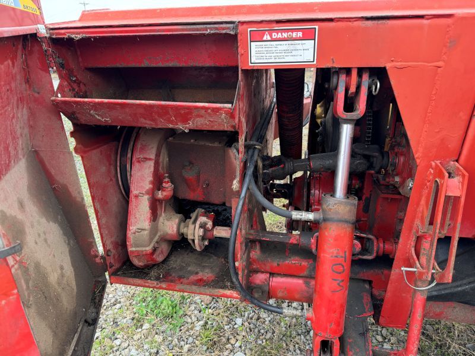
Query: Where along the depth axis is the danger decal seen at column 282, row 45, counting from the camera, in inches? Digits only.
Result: 33
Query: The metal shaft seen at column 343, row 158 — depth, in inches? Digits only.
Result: 36
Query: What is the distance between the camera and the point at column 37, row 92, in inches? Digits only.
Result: 39
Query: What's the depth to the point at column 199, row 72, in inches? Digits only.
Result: 49
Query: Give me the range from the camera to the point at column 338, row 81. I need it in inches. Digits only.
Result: 35
